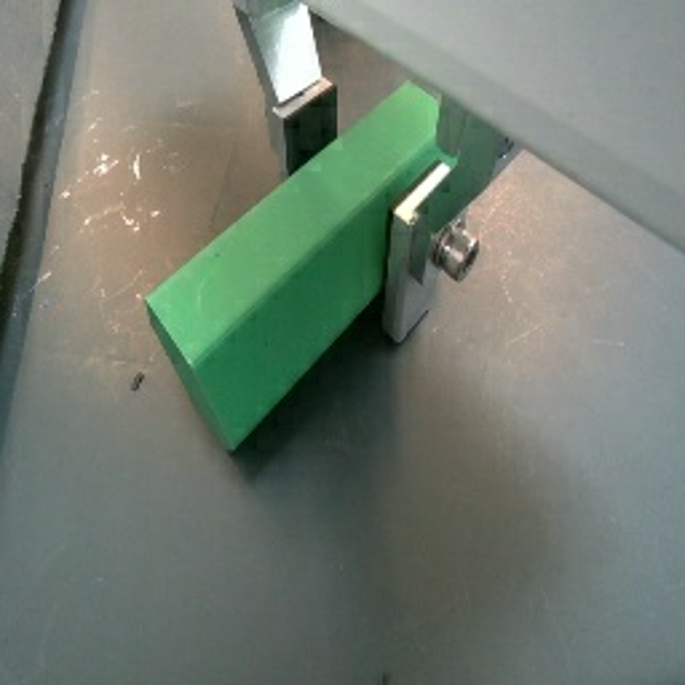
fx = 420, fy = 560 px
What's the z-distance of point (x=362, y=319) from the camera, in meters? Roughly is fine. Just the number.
0.14
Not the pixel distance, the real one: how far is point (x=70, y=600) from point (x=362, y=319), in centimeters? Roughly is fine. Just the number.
10
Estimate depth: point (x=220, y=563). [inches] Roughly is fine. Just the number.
4
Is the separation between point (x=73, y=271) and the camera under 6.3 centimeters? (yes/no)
No
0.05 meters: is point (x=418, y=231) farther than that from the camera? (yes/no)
Yes
